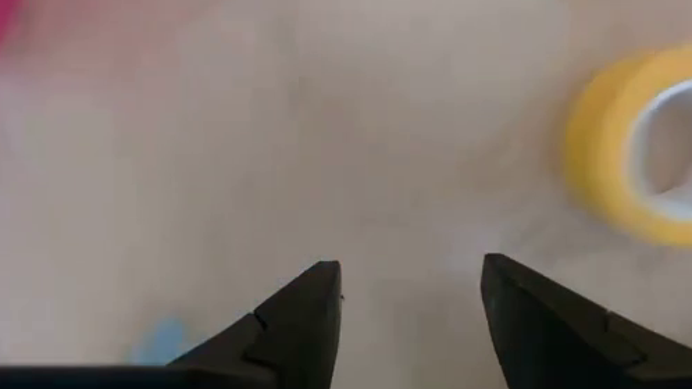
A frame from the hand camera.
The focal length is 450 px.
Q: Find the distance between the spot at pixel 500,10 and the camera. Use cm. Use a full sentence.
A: The spot at pixel 500,10 is at a depth of 14.3 centimetres.
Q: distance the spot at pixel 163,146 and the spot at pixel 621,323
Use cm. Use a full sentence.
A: The spot at pixel 163,146 and the spot at pixel 621,323 sit about 14.3 centimetres from each other.
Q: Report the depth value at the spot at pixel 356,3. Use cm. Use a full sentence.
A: The estimated depth of the spot at pixel 356,3 from the camera is 14.4 centimetres.
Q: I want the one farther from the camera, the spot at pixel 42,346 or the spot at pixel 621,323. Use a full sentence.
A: Between the spot at pixel 42,346 and the spot at pixel 621,323, the one lying at greater depth is the spot at pixel 42,346.
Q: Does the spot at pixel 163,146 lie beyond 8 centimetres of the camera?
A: yes
